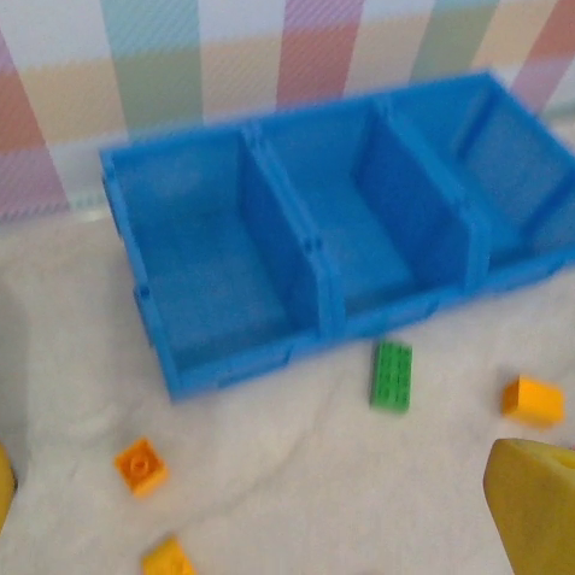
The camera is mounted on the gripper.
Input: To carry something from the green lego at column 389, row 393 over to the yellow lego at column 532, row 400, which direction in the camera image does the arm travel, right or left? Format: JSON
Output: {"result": "right"}
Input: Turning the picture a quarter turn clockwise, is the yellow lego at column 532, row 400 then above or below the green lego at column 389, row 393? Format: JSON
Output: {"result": "below"}
